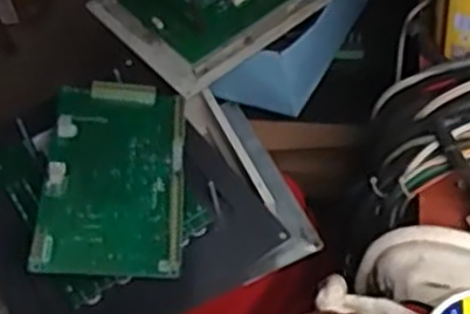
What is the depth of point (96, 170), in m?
0.683
